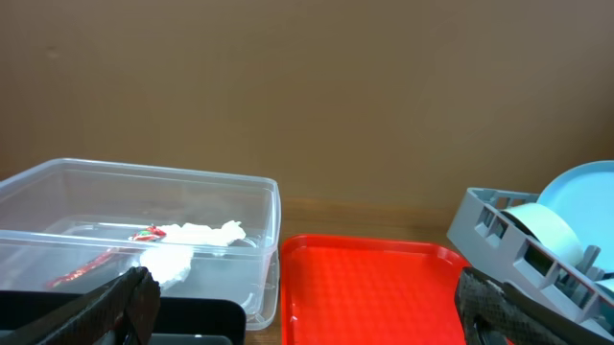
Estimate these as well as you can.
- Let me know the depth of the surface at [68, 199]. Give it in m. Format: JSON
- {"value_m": 0.444}
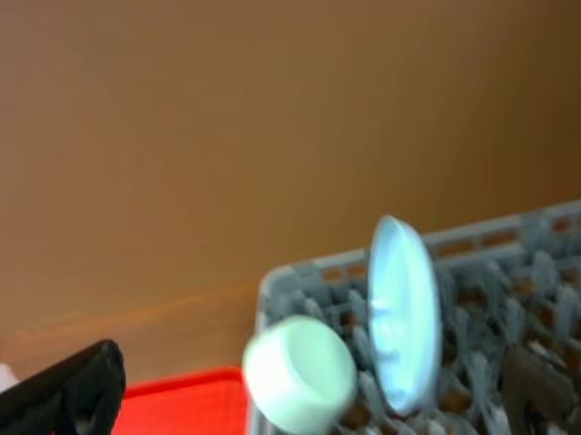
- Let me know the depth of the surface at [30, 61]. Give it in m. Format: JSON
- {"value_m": 0.454}
